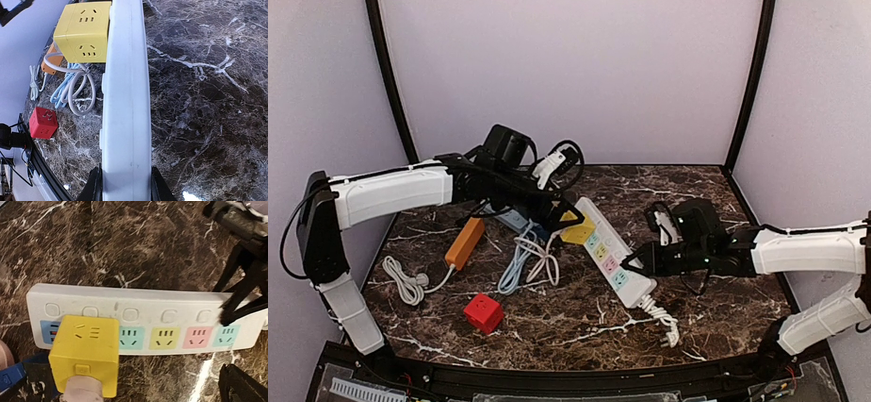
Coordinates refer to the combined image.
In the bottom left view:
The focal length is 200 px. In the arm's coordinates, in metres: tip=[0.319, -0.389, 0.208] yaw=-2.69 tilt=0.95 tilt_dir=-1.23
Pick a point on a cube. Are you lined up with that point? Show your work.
Cube: pixel (84, 352)
Where the gripper would land if lowered vertically: (120, 380)
Offset right in the image ≈ -0.036 m
Offset up in the image ≈ 0.021 m
Image right, in the arm's axes = (cos(yaw), sin(yaw)) = (cos(-2.69), sin(-2.69)) = (-0.900, -0.436)
Image up, in the arm's axes = (-sin(yaw), cos(yaw)) = (0.436, -0.900)
Move = offset right * image right + offset up * image up = -0.036 * (-0.900, -0.436) + 0.021 * (0.436, -0.900) = (0.042, -0.003) m
Goal = tip + move = (0.319, -0.389) + (0.042, -0.003) = (0.361, -0.392) m
Length of the move = sqrt(0.042^2 + (-0.003)^2) = 0.042 m
Lined up (within 0.02 m)? 0.042 >= 0.02, so no
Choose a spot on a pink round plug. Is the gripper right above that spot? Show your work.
Pink round plug: pixel (84, 396)
Where the gripper would land if lowered vertically: (120, 380)
Offset right in the image ≈ -0.034 m
Offset up in the image ≈ -0.013 m
Image right, in the arm's axes = (cos(yaw), sin(yaw)) = (cos(-2.69), sin(-2.69)) = (-0.900, -0.436)
Image up, in the arm's axes = (-sin(yaw), cos(yaw)) = (0.436, -0.900)
Move = offset right * image right + offset up * image up = -0.034 * (-0.900, -0.436) + (-0.013) * (0.436, -0.900) = (0.025, 0.027) m
Goal = tip + move = (0.319, -0.389) + (0.025, 0.027) = (0.344, -0.362) m
Length of the move = sqrt(0.025^2 + 0.027^2) = 0.037 m
Lined up (within 0.02 m)? 0.037 >= 0.02, so no
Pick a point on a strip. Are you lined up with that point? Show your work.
Strip: pixel (146, 303)
Where the gripper would land if lowered vertically: (120, 380)
Offset right in the image ≈ 0.018 m
Offset up in the image ≈ 0.074 m
Image right, in the arm's axes = (cos(yaw), sin(yaw)) = (cos(-2.69), sin(-2.69)) = (-0.900, -0.436)
Image up, in the arm's axes = (-sin(yaw), cos(yaw)) = (0.436, -0.900)
Move = offset right * image right + offset up * image up = 0.018 * (-0.900, -0.436) + 0.074 * (0.436, -0.900) = (0.016, -0.074) m
Goal = tip + move = (0.319, -0.389) + (0.016, -0.074) = (0.335, -0.463) m
Length of the move = sqrt(0.016^2 + (-0.074)^2) = 0.076 m
Lined up (within 0.02 m)? 0.076 >= 0.02, so no
